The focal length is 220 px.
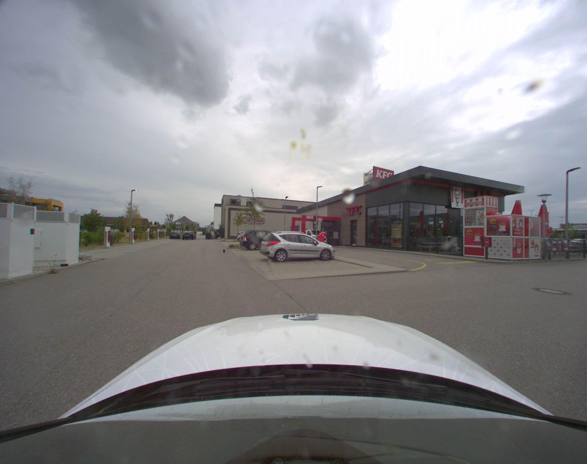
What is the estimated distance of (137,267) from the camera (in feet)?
30.4

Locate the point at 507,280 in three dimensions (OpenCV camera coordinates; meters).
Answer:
(7.06, 1.65, 7.39)

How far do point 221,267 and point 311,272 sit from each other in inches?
149

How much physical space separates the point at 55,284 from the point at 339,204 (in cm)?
2474

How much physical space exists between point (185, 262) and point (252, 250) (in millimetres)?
7221

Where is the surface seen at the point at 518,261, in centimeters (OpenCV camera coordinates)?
(1185, 165, 1180)

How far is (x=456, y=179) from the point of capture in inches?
713

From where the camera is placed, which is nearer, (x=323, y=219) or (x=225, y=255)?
(x=225, y=255)

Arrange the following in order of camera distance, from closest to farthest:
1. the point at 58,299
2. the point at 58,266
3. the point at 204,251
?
the point at 58,299 < the point at 58,266 < the point at 204,251

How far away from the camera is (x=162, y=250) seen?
57.7ft

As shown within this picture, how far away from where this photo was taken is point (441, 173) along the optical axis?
57.1ft

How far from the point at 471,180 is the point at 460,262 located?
1148 cm

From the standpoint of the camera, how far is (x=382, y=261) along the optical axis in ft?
39.2

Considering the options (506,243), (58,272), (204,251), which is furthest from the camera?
(204,251)

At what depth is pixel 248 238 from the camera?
17600mm

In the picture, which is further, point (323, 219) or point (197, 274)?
point (323, 219)

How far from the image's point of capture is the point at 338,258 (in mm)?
12419

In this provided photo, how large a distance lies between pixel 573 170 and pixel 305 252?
18.8 meters

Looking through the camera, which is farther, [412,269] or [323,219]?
[323,219]

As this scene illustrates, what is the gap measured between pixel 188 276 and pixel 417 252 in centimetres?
1528

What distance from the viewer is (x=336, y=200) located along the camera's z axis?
27.4m

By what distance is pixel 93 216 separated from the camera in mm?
46680

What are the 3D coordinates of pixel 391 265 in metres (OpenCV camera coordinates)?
(4.40, 1.62, 10.27)
